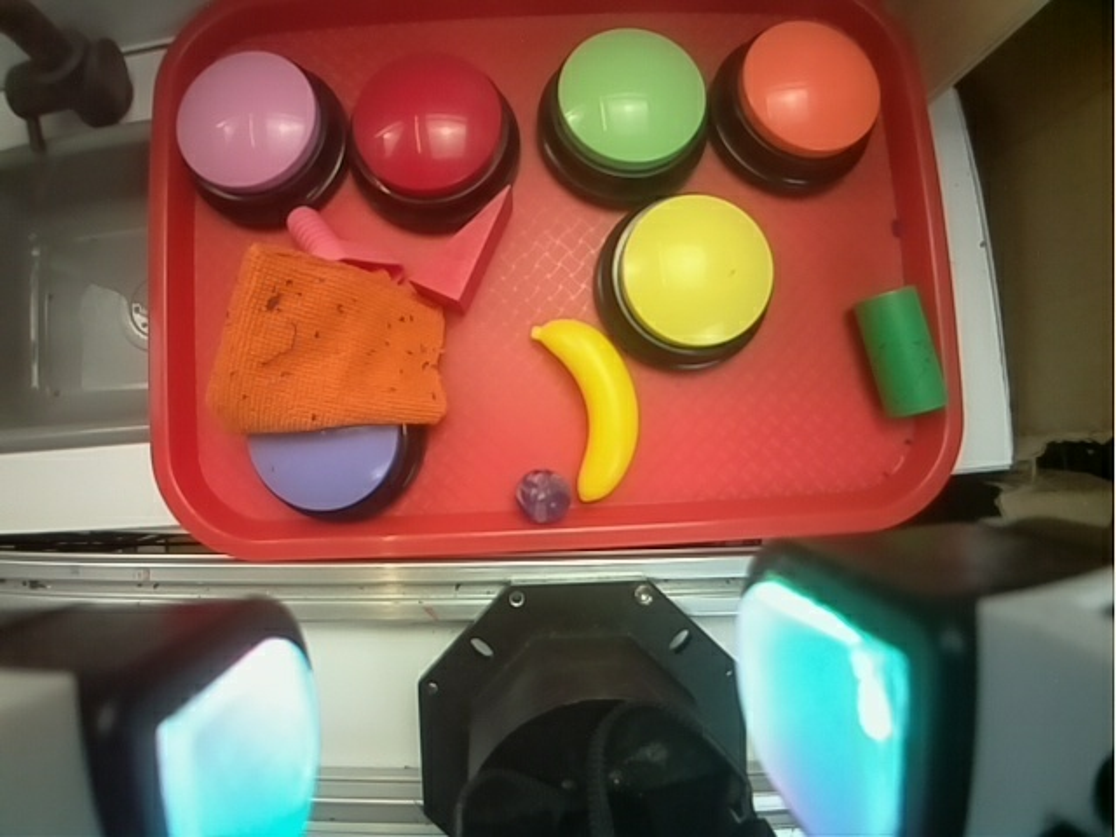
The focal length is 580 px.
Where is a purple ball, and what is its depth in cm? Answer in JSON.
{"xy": [543, 492], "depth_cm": 26.8}
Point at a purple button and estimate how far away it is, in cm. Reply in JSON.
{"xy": [326, 468], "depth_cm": 25.9}
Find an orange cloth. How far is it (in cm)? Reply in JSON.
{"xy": [333, 344], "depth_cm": 23.4}
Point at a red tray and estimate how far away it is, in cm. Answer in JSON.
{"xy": [907, 471], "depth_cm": 28.9}
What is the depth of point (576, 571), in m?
0.273
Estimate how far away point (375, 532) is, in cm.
27.7
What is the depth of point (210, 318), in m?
0.288
